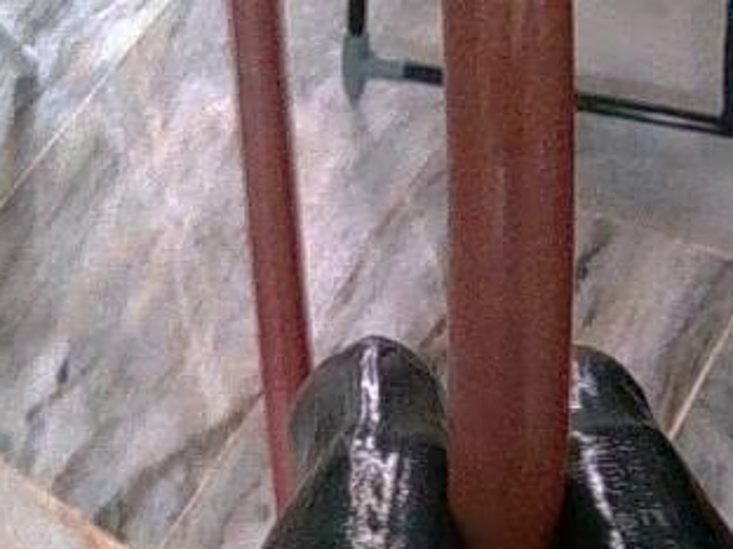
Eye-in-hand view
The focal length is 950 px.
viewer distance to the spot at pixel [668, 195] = 84.5 cm
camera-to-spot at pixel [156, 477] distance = 76.1 cm
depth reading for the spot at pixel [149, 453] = 76.9 cm
